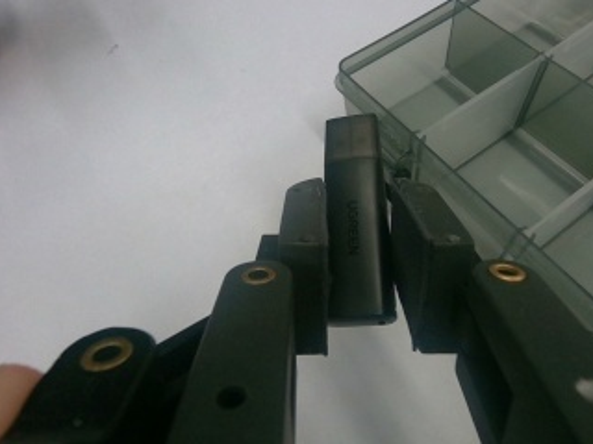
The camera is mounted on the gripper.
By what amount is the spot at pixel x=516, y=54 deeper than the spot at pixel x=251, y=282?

83 mm

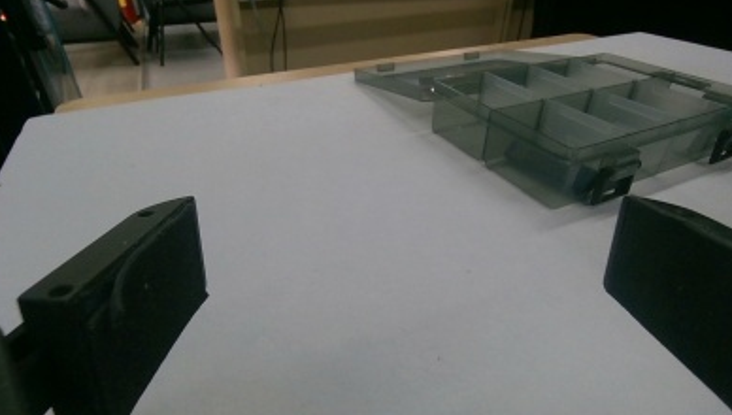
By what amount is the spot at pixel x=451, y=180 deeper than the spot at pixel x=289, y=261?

65 mm

